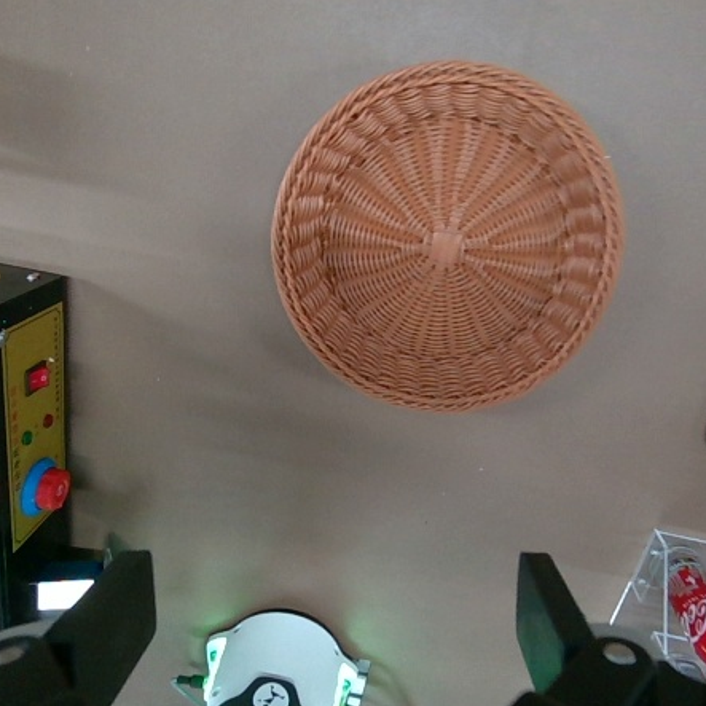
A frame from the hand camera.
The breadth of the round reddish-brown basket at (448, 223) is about 29.0 cm.
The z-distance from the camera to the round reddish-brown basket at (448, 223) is 55.2 cm.
